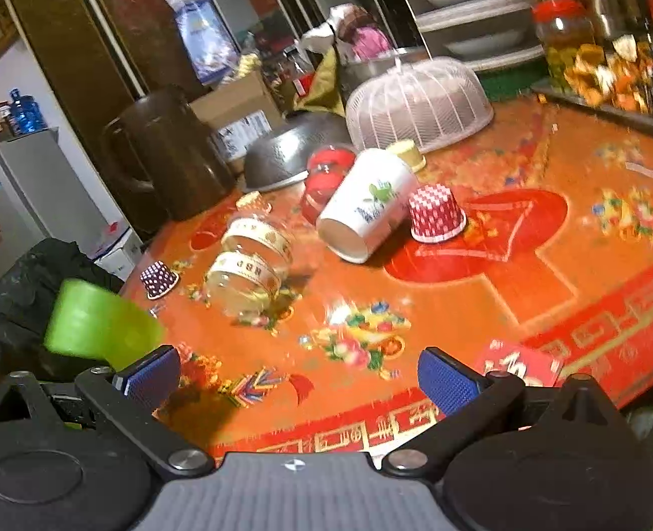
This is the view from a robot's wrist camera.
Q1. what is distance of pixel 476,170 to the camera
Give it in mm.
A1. 384 mm

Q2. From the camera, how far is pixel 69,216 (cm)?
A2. 143.0 cm

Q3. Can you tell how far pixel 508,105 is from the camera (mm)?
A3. 509 mm

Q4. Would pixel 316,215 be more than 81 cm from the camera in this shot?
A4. no

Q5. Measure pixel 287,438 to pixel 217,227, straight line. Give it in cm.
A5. 44.0 cm

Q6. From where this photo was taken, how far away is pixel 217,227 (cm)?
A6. 58.7 cm

